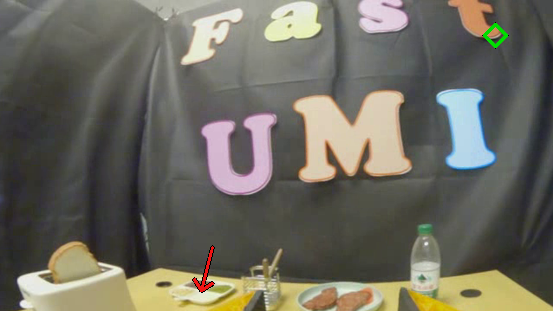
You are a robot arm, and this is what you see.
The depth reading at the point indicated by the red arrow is 69.9 cm.
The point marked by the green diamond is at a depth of 71.8 cm.
